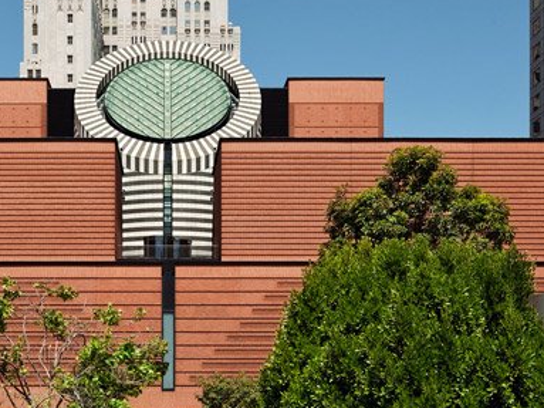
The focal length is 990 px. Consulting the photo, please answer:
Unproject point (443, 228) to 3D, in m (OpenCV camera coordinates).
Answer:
(6.66, 0.96, 39.51)

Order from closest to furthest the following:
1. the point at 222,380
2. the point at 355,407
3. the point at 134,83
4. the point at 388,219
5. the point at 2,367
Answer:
the point at 355,407, the point at 2,367, the point at 388,219, the point at 222,380, the point at 134,83

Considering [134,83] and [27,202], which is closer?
[27,202]

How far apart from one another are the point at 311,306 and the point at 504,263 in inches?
173

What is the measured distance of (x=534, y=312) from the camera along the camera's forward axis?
20.1 m

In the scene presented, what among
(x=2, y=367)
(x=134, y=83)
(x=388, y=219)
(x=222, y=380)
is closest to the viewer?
(x=2, y=367)

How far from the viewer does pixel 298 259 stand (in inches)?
2314

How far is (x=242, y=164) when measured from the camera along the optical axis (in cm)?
6002

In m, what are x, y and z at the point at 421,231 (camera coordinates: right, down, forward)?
(5.87, 1.09, 40.05)

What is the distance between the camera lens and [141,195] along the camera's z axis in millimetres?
68929

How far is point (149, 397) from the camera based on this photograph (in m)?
54.1

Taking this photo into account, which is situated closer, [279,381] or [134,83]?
[279,381]

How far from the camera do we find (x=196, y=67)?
252 ft

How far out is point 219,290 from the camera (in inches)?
2177

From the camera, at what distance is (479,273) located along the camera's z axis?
20.5 meters

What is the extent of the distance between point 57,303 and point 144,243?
53.9ft

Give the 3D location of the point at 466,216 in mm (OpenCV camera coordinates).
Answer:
(7608, 524, 39975)

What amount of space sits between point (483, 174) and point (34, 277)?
27.5 metres

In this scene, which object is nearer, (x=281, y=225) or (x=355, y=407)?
(x=355, y=407)

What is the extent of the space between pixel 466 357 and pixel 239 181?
41894mm

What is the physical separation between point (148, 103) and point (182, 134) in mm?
4633

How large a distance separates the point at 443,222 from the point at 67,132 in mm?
44733

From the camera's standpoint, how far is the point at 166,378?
2141 inches
